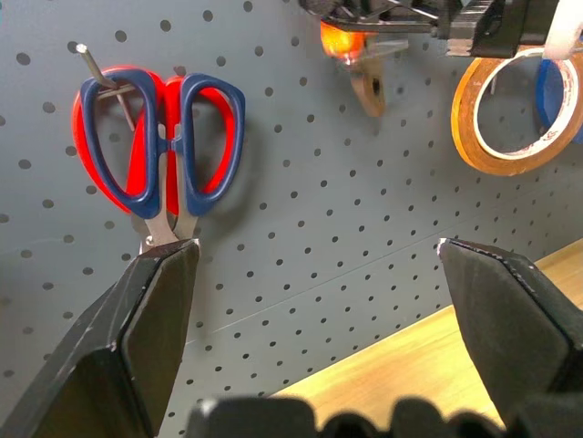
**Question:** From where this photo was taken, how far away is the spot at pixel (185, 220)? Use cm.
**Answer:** 21.3 cm

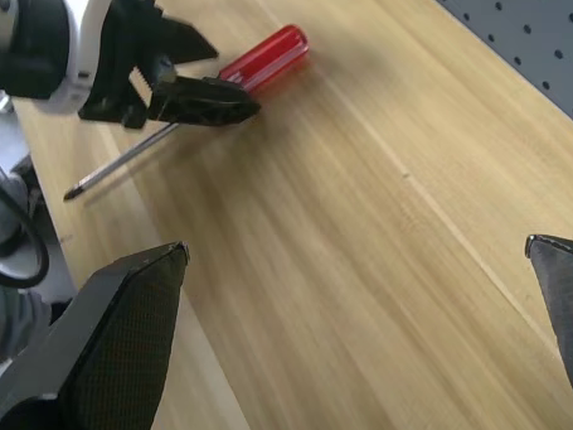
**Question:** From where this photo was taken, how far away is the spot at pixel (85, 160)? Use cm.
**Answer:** 32.7 cm

